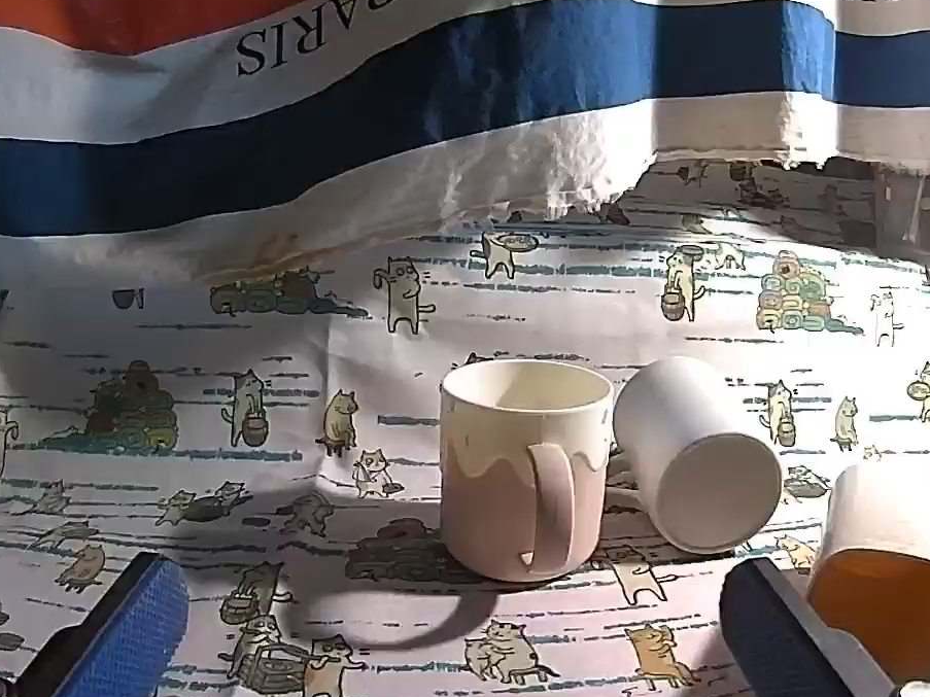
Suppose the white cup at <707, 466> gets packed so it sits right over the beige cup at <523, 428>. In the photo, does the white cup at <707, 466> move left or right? Left
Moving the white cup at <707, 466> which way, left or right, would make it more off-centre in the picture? Right
